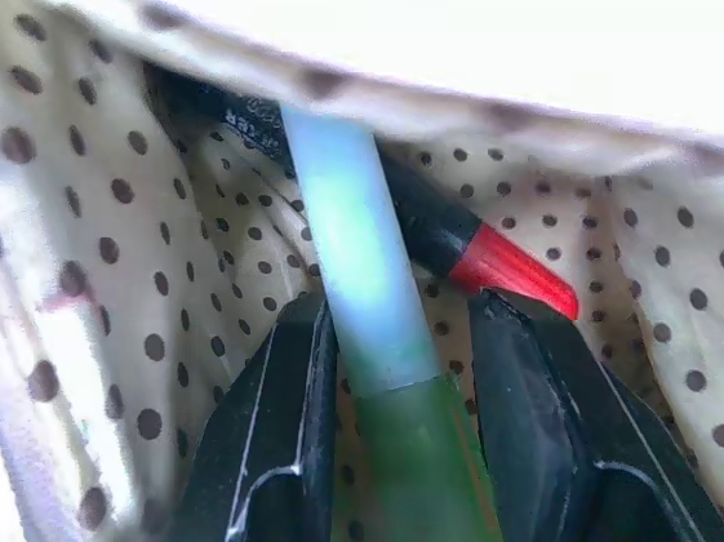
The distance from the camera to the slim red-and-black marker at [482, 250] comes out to 11 cm.
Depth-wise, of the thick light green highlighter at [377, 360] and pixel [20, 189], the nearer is pixel [20, 189].
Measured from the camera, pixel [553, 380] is 7 cm away.
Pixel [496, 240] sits 11 cm from the camera.
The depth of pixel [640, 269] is 11 cm.
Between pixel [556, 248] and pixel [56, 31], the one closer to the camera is pixel [56, 31].
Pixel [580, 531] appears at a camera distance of 6 cm.
